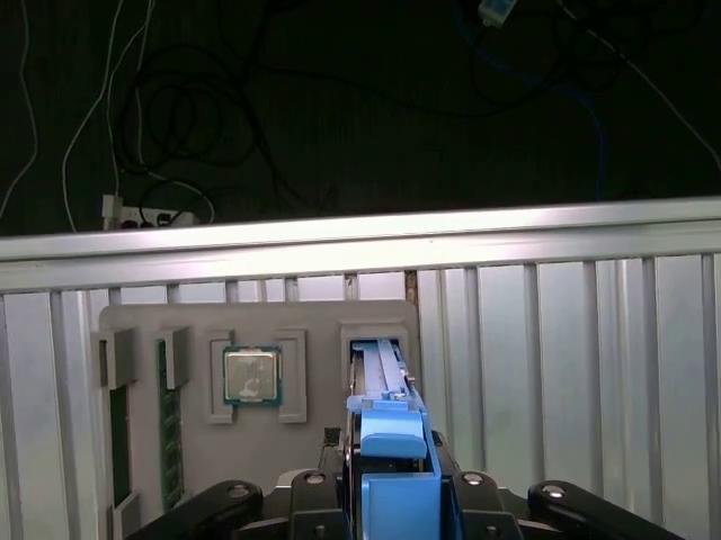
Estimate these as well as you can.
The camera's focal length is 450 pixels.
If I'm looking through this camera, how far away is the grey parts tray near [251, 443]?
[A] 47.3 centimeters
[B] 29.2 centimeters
B
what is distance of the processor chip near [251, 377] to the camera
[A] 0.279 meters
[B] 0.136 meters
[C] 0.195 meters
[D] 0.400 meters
A
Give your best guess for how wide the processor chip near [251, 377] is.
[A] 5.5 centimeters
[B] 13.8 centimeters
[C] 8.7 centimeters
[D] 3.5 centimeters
D
